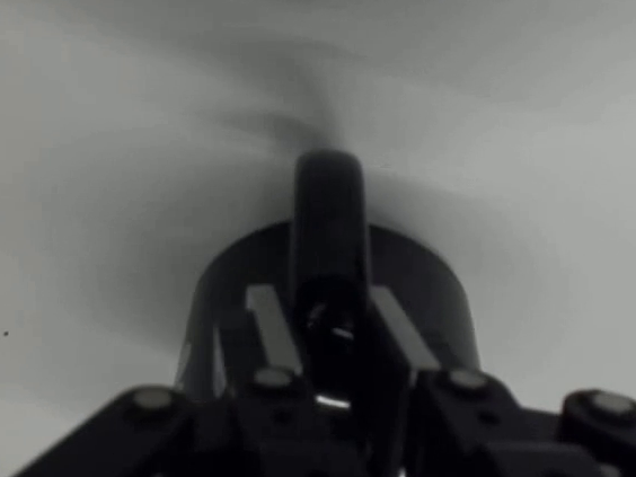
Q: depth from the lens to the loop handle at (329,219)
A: roughly 18.4 centimetres
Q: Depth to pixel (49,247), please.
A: roughly 24.7 centimetres
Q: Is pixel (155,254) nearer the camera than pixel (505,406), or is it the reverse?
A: pixel (505,406)
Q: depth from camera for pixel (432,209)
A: roughly 24.1 centimetres
